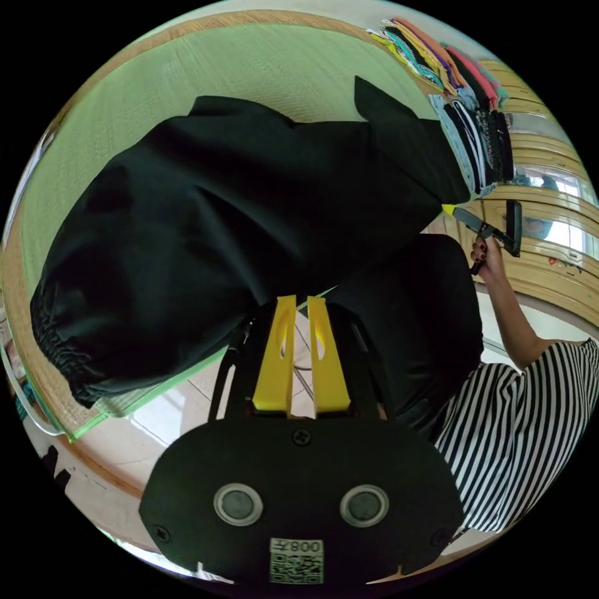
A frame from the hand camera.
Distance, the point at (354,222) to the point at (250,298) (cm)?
15 cm.
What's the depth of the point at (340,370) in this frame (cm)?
8 cm.
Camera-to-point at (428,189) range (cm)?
26 cm.
